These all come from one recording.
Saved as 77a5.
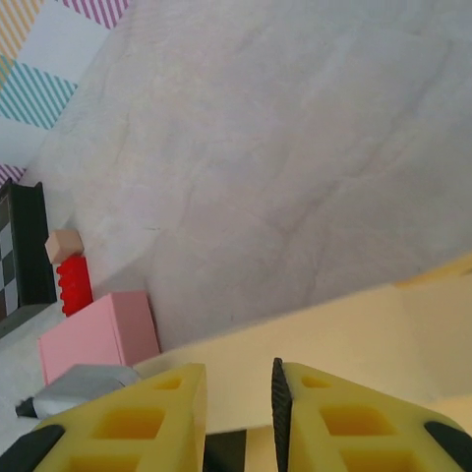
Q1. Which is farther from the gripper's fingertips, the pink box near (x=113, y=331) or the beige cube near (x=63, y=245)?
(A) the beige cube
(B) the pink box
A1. A

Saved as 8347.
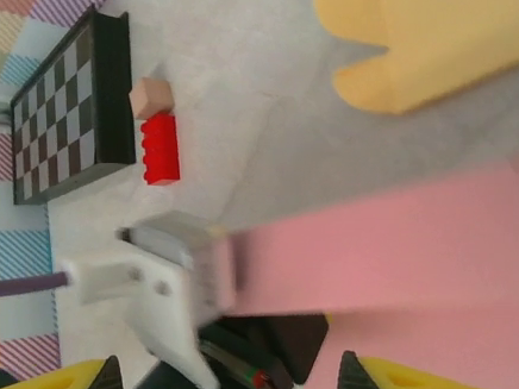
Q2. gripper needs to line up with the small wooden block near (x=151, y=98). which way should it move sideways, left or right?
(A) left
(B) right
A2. A

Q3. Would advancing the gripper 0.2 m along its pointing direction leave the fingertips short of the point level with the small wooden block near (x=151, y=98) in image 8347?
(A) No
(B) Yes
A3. B

